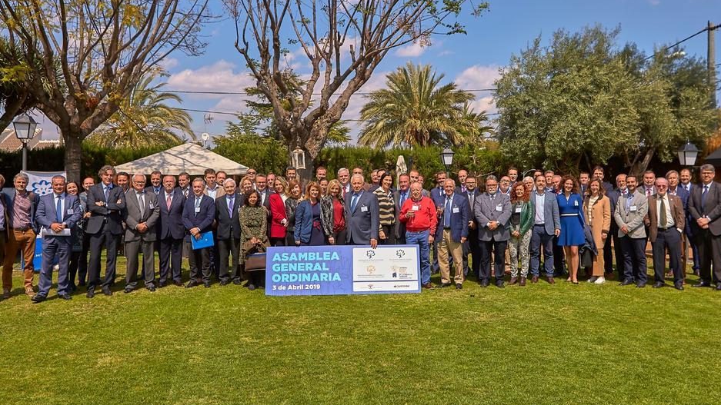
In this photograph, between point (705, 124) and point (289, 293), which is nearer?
point (289, 293)

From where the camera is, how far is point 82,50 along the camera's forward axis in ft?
45.9

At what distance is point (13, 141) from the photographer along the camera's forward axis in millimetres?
50122

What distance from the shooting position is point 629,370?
15.4 ft

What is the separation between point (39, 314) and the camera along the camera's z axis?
24.2 feet

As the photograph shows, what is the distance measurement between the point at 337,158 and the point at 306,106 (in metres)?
8.60

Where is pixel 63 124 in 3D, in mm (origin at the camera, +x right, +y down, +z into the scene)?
(-7246, -1921, 14018)

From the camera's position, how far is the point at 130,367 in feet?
17.3

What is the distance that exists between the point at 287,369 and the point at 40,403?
6.21 feet

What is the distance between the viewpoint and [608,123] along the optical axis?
20.7 meters

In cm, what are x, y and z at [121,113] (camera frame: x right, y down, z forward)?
(-715, -271, 1709)

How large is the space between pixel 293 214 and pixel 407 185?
1874 millimetres

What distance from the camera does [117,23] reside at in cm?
1350

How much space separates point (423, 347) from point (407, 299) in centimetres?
225

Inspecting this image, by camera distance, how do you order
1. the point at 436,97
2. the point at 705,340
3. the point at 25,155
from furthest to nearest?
the point at 436,97, the point at 25,155, the point at 705,340

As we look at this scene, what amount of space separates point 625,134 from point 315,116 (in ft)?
41.9

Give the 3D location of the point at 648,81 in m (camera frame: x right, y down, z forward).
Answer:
(12.06, -5.06, 22.15)

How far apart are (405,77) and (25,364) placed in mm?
27913

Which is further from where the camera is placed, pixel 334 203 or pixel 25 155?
pixel 25 155

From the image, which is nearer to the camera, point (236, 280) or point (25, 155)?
point (236, 280)

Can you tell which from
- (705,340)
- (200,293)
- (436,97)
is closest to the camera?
(705,340)

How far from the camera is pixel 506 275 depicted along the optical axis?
9.53 metres

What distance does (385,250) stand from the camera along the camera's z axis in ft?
27.3
